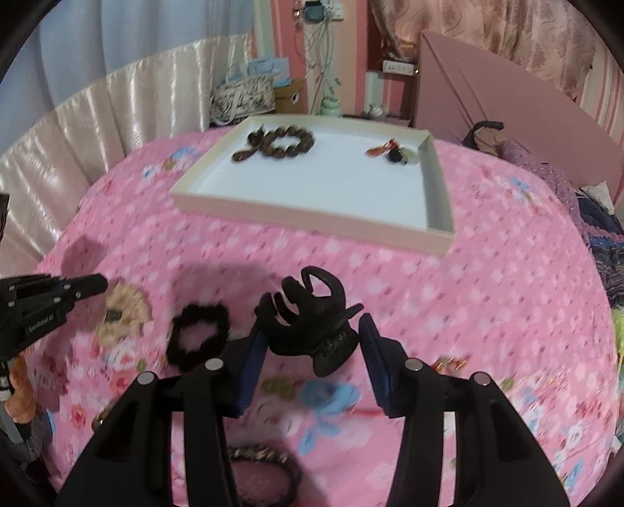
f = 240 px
> What's the as-the-crow-flies distance from pixel column 277, row 337 to the tray at column 312, row 218?
Roughly 151 mm.
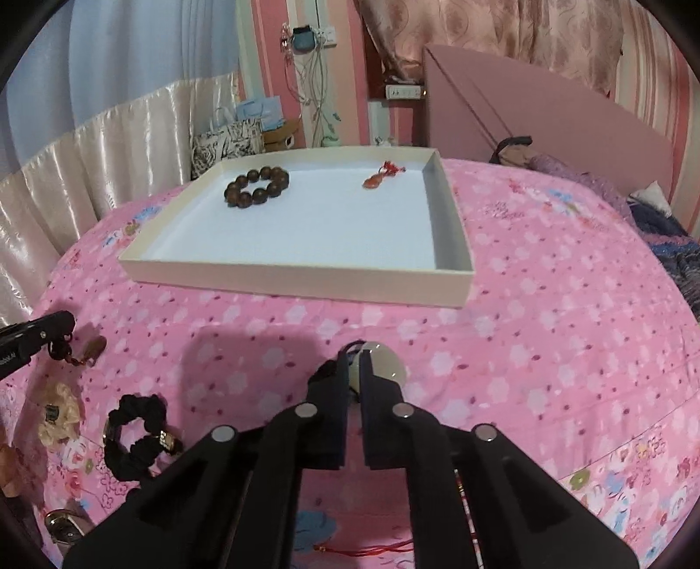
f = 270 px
> What's the as-the-crow-flies distance from pixel column 316, row 202 to pixel column 226, row 147?
Roughly 633 mm.
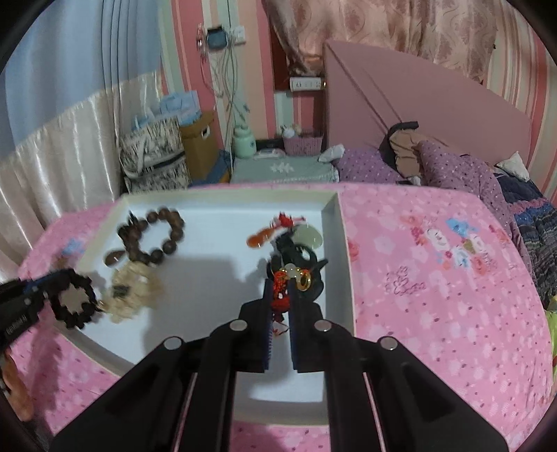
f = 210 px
> What's the as-the-crow-flies distance from the pink flowered bedspread at column 434, row 295 to the tray at column 343, row 240?
Roughly 118 mm.
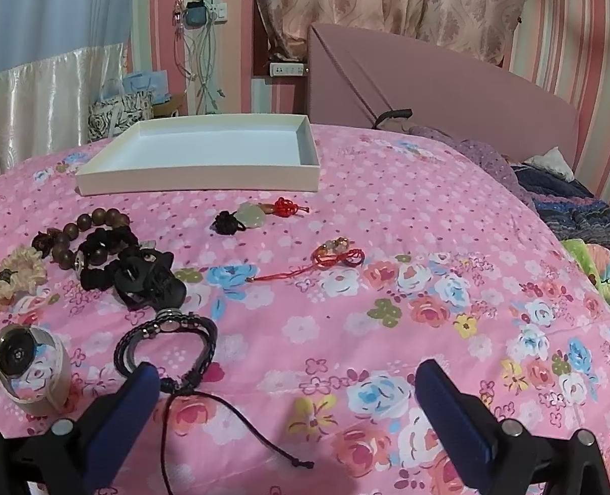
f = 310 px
> What's the as-the-crow-flies distance from the shallow white tray at column 194, row 185 to the pale stone pendant at column 249, row 215?
Roughly 103 mm.
